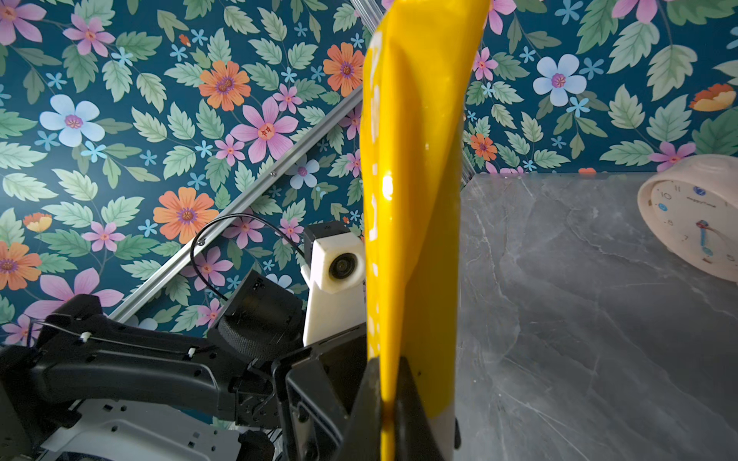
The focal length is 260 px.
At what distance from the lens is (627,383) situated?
27.4 cm

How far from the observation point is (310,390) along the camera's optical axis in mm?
148

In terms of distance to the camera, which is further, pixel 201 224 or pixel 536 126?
pixel 201 224

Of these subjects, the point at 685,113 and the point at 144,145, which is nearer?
the point at 685,113

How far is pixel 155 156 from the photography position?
54.6 centimetres

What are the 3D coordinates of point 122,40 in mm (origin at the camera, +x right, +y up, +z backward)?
(-514, 329, -499)

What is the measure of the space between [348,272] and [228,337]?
133mm

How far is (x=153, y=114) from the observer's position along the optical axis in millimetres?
535

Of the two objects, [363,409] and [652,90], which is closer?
[363,409]

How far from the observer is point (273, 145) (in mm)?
630

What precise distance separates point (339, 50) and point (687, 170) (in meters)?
0.681

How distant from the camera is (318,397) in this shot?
0.143 meters

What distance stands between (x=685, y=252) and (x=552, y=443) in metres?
0.263

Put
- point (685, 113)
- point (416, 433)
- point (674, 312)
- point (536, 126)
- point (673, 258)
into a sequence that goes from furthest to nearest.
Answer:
point (536, 126) → point (685, 113) → point (673, 258) → point (674, 312) → point (416, 433)

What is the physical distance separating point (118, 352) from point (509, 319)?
476mm

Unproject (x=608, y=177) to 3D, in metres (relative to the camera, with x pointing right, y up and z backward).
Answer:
(0.409, 0.078, -0.476)

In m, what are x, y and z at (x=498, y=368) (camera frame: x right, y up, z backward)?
(0.159, -0.196, -0.367)

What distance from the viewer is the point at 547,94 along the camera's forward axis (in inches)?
19.10

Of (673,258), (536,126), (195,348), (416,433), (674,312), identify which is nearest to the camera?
(416,433)

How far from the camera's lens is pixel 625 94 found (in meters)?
0.395

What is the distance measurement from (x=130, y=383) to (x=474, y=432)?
14.97 inches

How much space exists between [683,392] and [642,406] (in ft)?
0.119

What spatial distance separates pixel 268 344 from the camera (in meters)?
0.229
